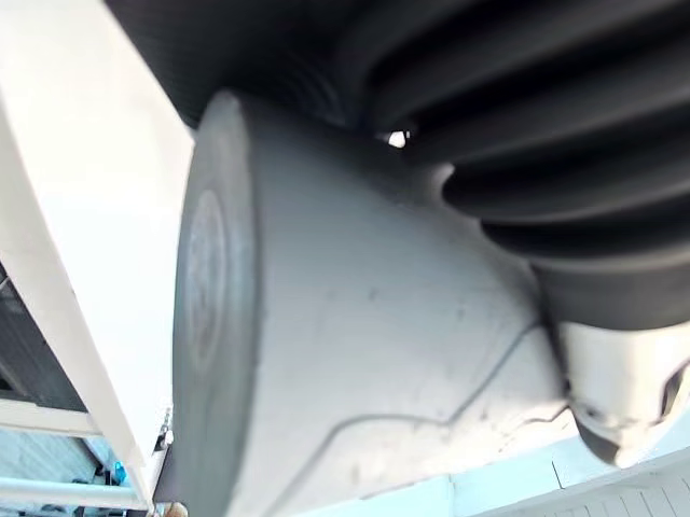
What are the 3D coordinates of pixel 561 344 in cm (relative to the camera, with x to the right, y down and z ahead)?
(4.7, 1.7, 7.5)

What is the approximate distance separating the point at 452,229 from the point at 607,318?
0.034 meters

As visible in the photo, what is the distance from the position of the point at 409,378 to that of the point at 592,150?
0.048 metres

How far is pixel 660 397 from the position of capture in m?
0.070

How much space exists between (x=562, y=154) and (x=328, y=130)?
4.2cm

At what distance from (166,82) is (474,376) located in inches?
3.48

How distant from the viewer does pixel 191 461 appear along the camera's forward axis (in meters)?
0.071

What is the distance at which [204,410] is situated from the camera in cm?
6.7

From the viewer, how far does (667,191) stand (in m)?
0.047

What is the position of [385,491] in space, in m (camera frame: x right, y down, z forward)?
(0.006, 0.044, 0.064)

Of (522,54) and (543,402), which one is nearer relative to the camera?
(522,54)

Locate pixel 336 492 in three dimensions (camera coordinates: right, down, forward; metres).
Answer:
(-0.003, 0.040, 0.059)

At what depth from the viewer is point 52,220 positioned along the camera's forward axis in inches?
10.49

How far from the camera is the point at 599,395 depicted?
75 mm

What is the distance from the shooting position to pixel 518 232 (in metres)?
0.065

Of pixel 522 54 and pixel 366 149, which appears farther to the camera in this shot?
pixel 366 149

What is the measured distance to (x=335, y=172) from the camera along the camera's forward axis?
0.062m

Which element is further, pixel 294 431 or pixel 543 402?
pixel 543 402

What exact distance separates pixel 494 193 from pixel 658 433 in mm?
71

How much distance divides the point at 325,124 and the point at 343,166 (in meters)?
0.011

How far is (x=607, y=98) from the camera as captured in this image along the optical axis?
0.142ft
